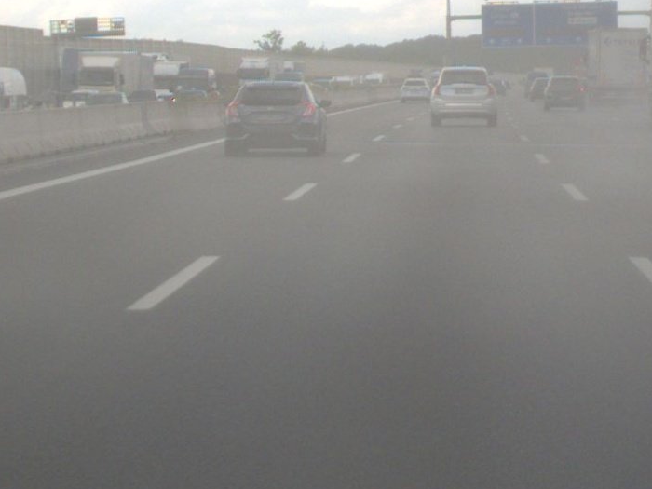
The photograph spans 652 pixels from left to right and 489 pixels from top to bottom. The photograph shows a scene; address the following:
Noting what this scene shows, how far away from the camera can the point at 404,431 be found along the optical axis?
13452 mm

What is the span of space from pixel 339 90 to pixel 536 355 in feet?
134

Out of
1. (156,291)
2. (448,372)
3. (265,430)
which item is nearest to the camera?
(265,430)

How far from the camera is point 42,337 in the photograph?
1821 centimetres

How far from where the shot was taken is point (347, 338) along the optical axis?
18.0 m

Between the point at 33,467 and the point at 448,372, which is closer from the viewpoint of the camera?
the point at 33,467

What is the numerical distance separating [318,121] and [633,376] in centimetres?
4198

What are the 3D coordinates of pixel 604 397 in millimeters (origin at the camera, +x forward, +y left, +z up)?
(15015, -1306, -714)

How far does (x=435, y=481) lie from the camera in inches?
467

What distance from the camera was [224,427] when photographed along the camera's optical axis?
1362 cm

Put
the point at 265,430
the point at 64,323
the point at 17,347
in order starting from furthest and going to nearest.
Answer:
1. the point at 64,323
2. the point at 17,347
3. the point at 265,430

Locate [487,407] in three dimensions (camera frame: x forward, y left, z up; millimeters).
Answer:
(14502, -732, -734)

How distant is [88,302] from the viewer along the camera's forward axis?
20.9m

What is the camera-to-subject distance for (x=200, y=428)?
44.5ft

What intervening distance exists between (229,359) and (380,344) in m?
1.17

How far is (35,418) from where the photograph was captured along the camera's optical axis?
13.9 meters

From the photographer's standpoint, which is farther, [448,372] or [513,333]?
[513,333]

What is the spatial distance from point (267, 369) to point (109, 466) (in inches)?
153

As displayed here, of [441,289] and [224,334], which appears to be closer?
[224,334]

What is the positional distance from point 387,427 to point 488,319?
5.66 metres

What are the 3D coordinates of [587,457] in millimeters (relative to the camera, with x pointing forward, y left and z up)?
(12557, -1029, -832)

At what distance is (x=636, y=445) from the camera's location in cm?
1300

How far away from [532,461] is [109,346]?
5.50 metres
